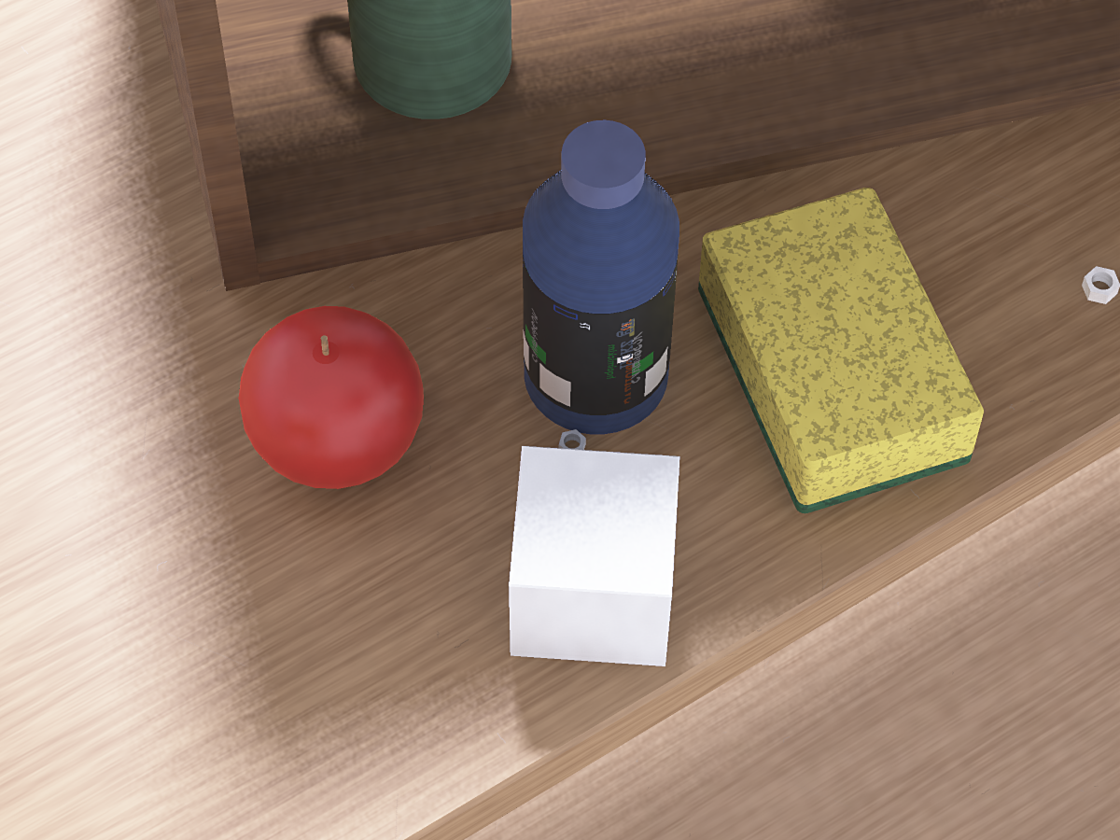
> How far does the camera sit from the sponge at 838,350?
Depth: 107.3 cm.
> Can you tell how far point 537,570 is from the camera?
100.1 cm, roughly.
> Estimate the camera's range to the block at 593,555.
Looks like 100.4 cm.
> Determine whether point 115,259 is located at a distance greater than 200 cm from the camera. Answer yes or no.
No.
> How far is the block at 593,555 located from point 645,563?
Just about 1.9 cm.
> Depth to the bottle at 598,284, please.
100.8 cm or so.
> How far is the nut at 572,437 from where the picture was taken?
Around 109.5 cm.
